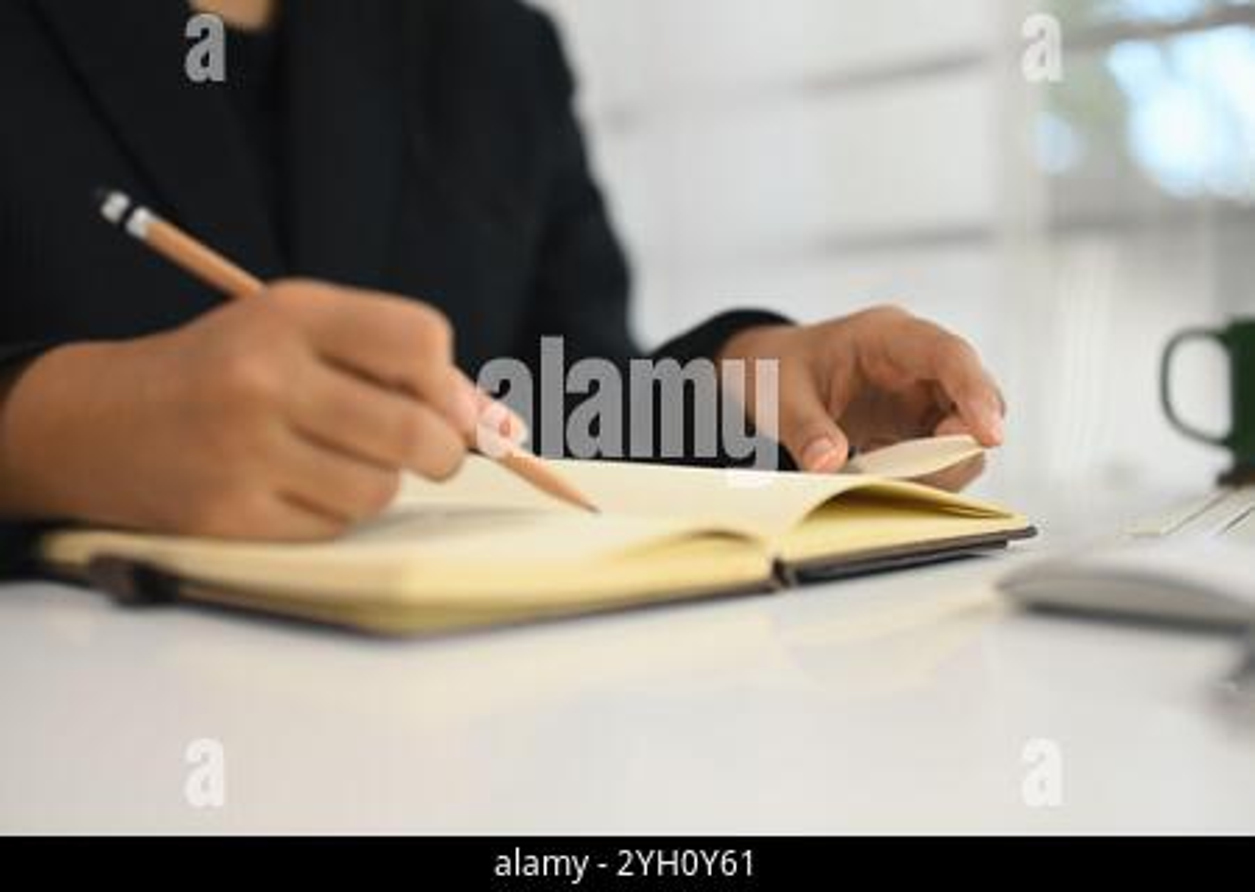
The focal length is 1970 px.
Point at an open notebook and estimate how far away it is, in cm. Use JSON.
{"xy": [567, 547], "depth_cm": 47.4}
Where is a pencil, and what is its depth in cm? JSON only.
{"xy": [252, 285], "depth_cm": 52.7}
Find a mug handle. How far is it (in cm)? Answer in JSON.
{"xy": [1167, 386], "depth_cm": 95.9}
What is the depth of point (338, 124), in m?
0.874
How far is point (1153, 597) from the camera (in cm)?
48.1
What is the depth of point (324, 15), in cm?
89.3
